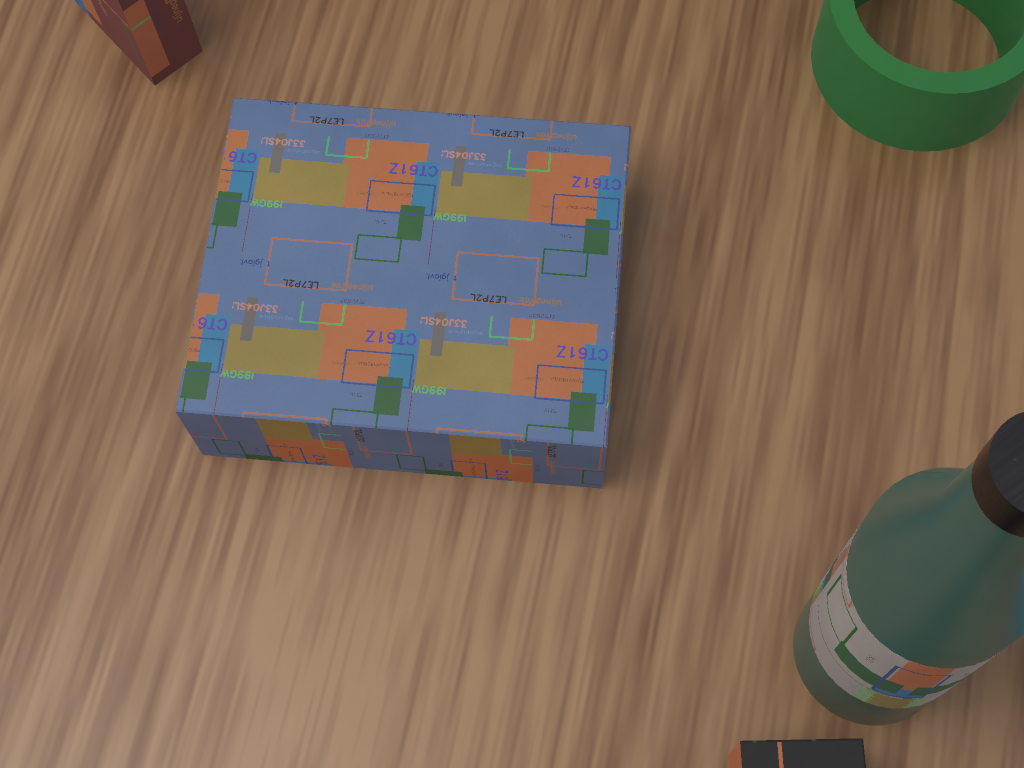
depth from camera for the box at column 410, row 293 0.608 meters
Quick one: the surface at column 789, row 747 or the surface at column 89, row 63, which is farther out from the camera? the surface at column 89, row 63
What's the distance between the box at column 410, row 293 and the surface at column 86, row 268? 0.162 meters
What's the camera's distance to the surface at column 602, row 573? 0.620 meters
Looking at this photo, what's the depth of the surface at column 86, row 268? 0.675 meters
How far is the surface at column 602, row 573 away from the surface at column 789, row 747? 0.107 meters
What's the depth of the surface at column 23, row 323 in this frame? 0.666 meters
